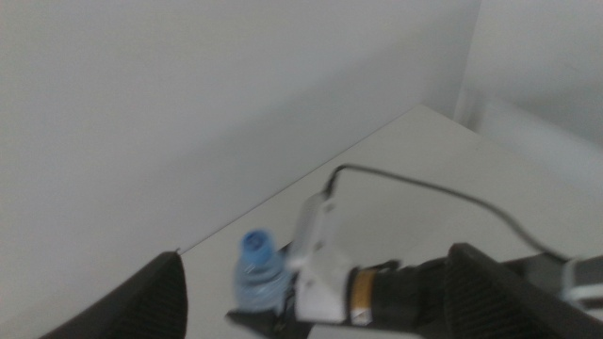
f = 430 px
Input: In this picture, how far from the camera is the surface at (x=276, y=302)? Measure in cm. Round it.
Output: It's about 43 cm away.
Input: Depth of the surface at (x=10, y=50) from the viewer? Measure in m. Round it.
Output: It's about 0.37 m away.
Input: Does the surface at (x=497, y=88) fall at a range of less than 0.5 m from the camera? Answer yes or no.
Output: no
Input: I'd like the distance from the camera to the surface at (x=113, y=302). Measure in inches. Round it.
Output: About 3 in.
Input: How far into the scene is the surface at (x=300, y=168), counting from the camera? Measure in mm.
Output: Close to 758 mm.
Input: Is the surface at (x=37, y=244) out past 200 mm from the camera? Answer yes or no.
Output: yes
